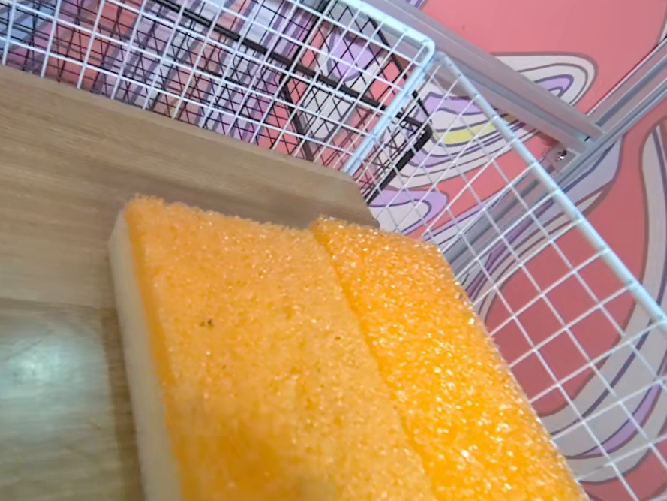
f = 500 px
<question>Give me the depth of the surface at (561, 364).</question>
<answer>approx. 25.8 in</answer>
<question>the surface at (512, 215) or the surface at (503, 56) nearer to camera</question>
<answer>the surface at (503, 56)</answer>
<question>In this photo, does the surface at (479, 164) lie less than 20 in from the point the shot was taken from?</question>
<answer>no</answer>
<question>Between the surface at (654, 15) and the surface at (416, 490), which is at greater depth?</question>
<answer>the surface at (654, 15)</answer>
<question>How far off is the surface at (617, 496) from whoever took this picture?</question>
<answer>approx. 23.1 in</answer>
